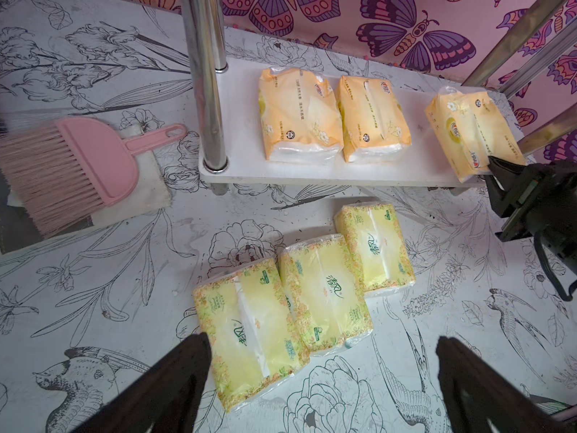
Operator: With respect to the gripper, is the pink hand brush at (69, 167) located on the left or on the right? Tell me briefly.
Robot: Left, that's it.
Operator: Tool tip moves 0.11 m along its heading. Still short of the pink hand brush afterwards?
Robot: Yep
